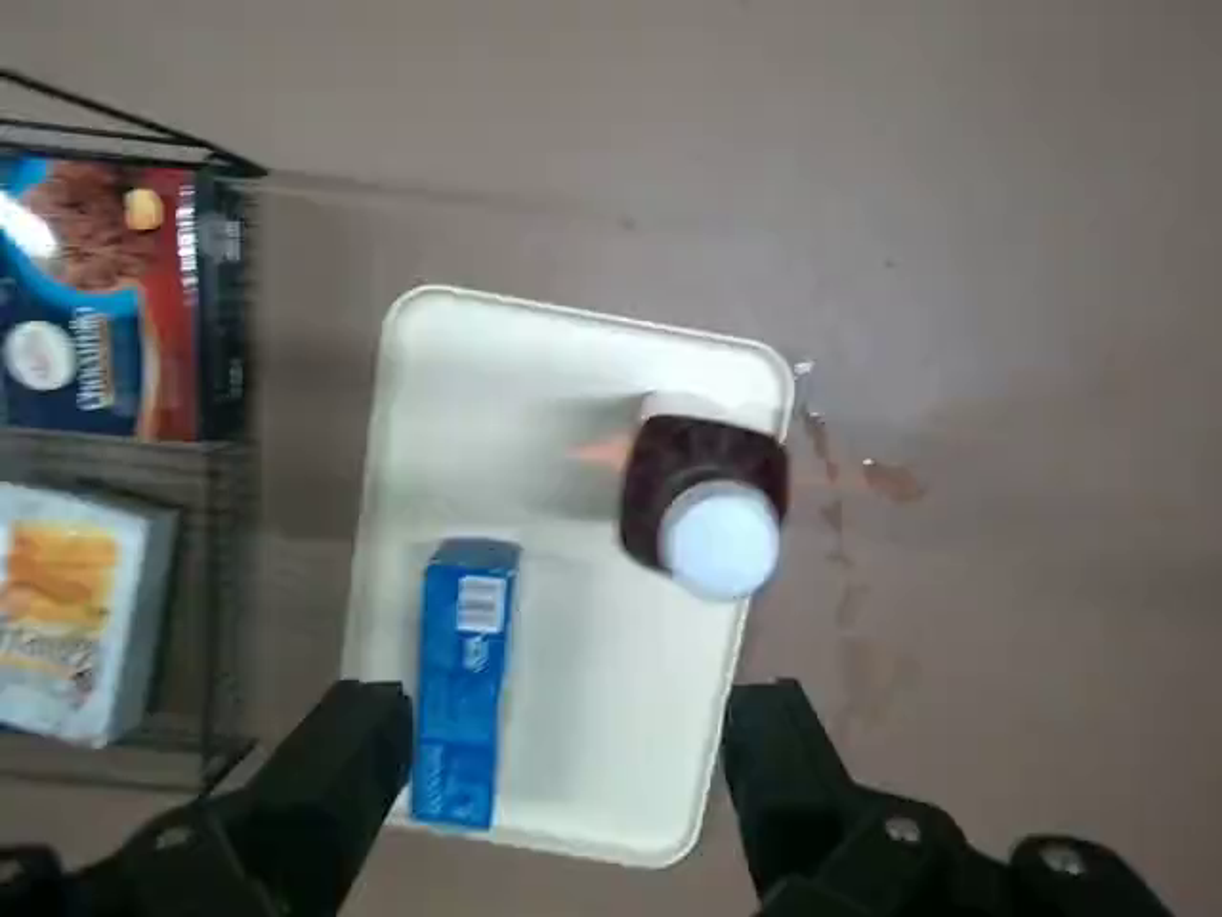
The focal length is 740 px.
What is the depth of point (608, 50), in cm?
45.3
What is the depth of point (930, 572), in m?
0.505
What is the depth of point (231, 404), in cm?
46.8
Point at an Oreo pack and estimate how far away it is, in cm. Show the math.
Position in the image: (463, 679)
Edge pixels: (445, 825), (474, 540)
Span in pixels = √((474 - 445)² + (825 - 540)²) = 286 px
Actual span ≈ 18.4 cm
Distance from the camera = focal length · actual span / span in pixels = 740 · 18.4 / 286 = 47.6 cm
